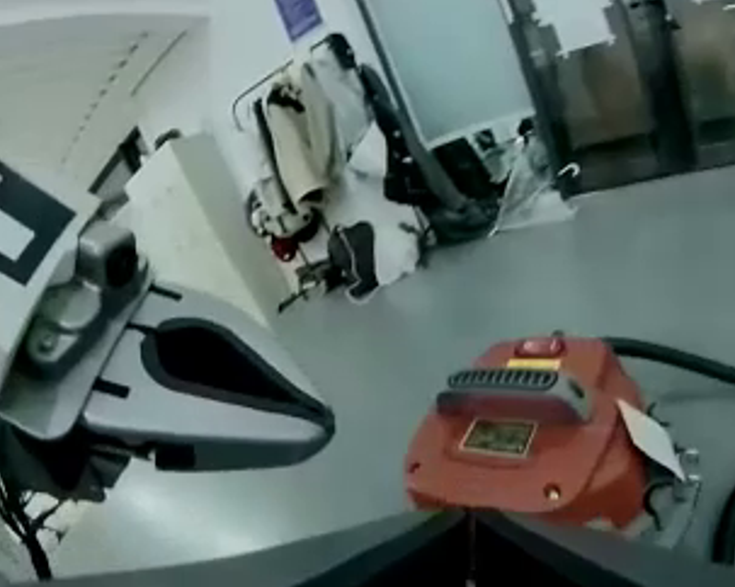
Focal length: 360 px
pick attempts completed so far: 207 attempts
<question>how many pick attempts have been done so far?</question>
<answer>207 attempts</answer>
<question>Which has the lower depth value, the surface at <420, 379> or the surface at <382, 83>?</question>
<answer>the surface at <420, 379></answer>
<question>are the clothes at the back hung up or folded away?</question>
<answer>several of them are hanging up on a rack.</answer>
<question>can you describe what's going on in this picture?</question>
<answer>it's a tilted indoor view of a room with a grey floor and pale walls. a red machine with a grey handle sits close to the camera, and a grey and black mechanical part sticks in from the left. further back there's a rack of clothes, with more stuff piled on the floor beneath it.</answer>
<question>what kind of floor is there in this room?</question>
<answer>a smooth, plain grey floor</answer>
<question>What's farther from the viewpoint: the point at <530, 432> or the surface at <289, 93>?</question>
<answer>the surface at <289, 93></answer>
<question>How far is the point at <530, 432> to the surface at <382, 83>? No need to be exact.</question>
<answer>about 2.3 meters</answer>
